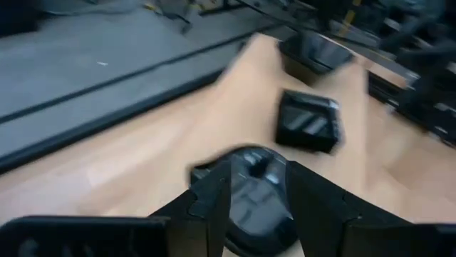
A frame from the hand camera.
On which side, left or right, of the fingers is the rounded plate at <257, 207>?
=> right
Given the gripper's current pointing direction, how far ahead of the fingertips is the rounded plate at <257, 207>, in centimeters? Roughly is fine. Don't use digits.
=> five centimetres
